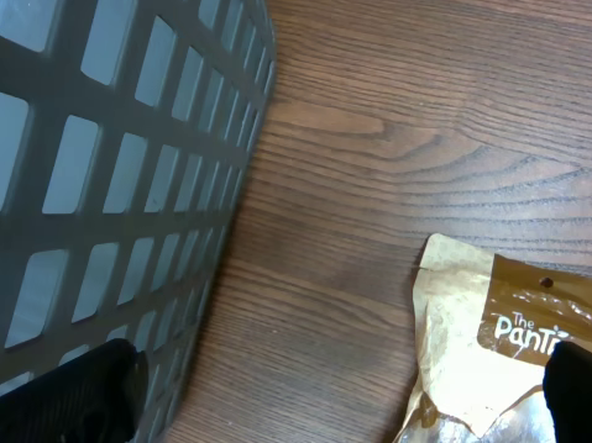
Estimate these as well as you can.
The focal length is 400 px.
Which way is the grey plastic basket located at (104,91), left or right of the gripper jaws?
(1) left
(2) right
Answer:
1
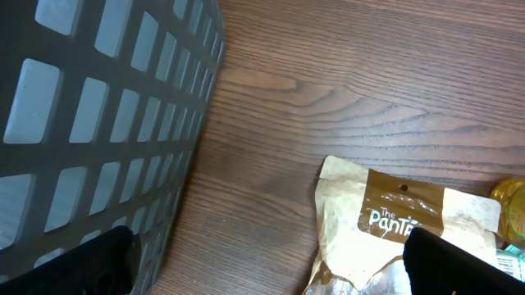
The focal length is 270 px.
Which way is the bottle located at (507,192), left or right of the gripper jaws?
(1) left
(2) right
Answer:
2
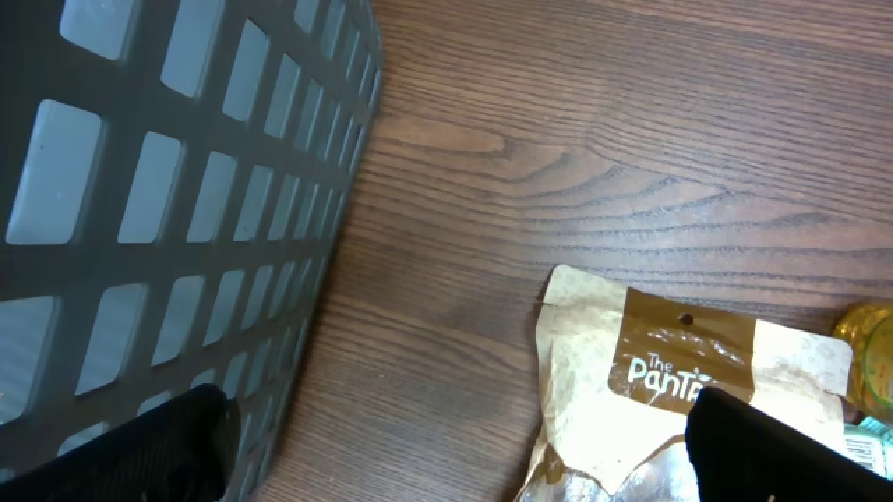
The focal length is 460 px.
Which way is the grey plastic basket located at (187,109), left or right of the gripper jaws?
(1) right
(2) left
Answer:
2
